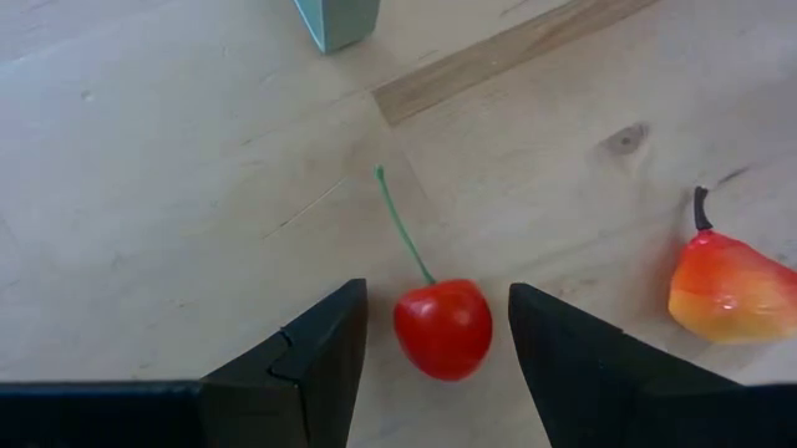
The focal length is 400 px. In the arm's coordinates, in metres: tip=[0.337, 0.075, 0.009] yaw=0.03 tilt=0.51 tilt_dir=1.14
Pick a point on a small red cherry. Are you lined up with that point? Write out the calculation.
Small red cherry: at (443, 326)
Going straight down, the gripper lands at: (439, 297)
Offset right in the picture ~ -0.003 m
Offset up in the picture ~ -0.006 m
Picture right, in the arm's axes = (cos(yaw), sin(yaw)) = (cos(0.03), sin(0.03)) = (1.000, 0.030)
Picture up, in the arm's axes = (-sin(yaw), cos(yaw)) = (-0.030, 1.000)
Move = offset right * picture right + offset up * picture up = -0.003 * (1.000, 0.030) + (-0.006) * (-0.030, 1.000) = (-0.003, -0.006) m
New position = tip + move = (0.337, 0.075) + (-0.003, -0.006) = (0.334, 0.069) m
Distance to move = sqrt((-0.003)**2 + (-0.006)**2) = 0.007 m
Lined up (within 0.02 m)? 0.007 < 0.02, so yes
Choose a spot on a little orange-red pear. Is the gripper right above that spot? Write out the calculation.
Little orange-red pear: at (731, 289)
Going straight down, the gripper lands at: (439, 297)
Offset right in the picture ~ 0.074 m
Offset up in the picture ~ 0.002 m
Picture right, in the arm's axes = (cos(yaw), sin(yaw)) = (cos(0.03), sin(0.03)) = (1.000, 0.030)
Picture up, in the arm's axes = (-sin(yaw), cos(yaw)) = (-0.030, 1.000)
Move = offset right * picture right + offset up * picture up = 0.074 * (1.000, 0.030) + 0.002 * (-0.030, 1.000) = (0.074, 0.004) m
New position = tip + move = (0.337, 0.075) + (0.074, 0.004) = (0.411, 0.079) m
Distance to move = sqrt(0.074**2 + 0.004**2) = 0.074 m
Lined up (within 0.02 m)? 0.074 >= 0.02, so no
